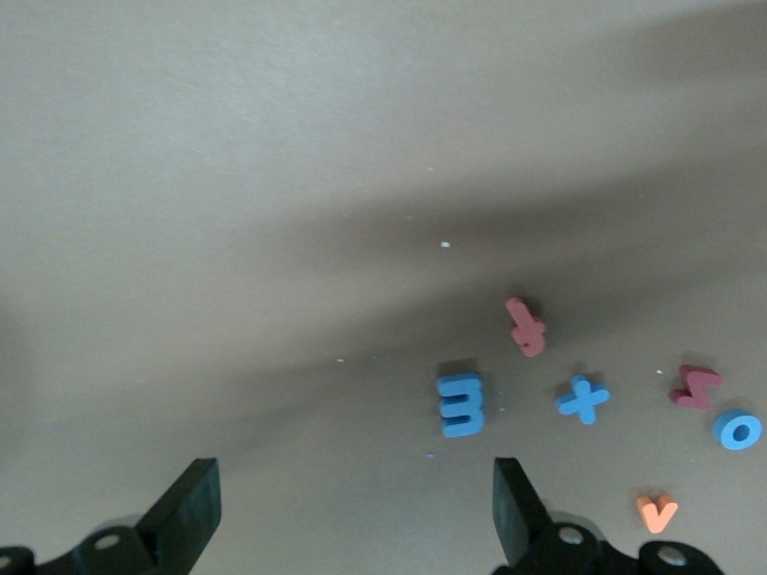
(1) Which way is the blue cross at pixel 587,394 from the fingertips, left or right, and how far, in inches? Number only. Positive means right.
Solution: 4.9
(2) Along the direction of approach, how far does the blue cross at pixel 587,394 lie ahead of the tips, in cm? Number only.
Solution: 10.0
